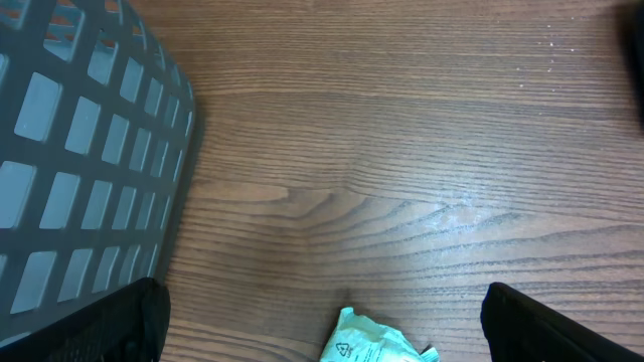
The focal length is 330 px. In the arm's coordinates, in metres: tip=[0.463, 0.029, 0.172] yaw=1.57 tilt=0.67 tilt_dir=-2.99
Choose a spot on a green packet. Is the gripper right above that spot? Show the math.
Green packet: pixel (365, 341)
Going straight down, the gripper lands at: (346, 266)
Offset right in the image ~ 0.014 m
Offset up in the image ~ -0.051 m
Image right, in the arm's axes = (cos(yaw), sin(yaw)) = (cos(1.57), sin(1.57)) = (0.001, 1.000)
Image up, in the arm's axes = (-sin(yaw), cos(yaw)) = (-1.000, 0.001)
Move = offset right * image right + offset up * image up = 0.014 * (0.001, 1.000) + (-0.051) * (-1.000, 0.001) = (0.051, 0.014) m
Goal = tip + move = (0.463, 0.029) + (0.051, 0.014) = (0.514, 0.043) m
Length of the move = sqrt(0.051**2 + 0.014**2) = 0.053 m
Lined up (within 0.02 m)? 0.053 >= 0.02, so no
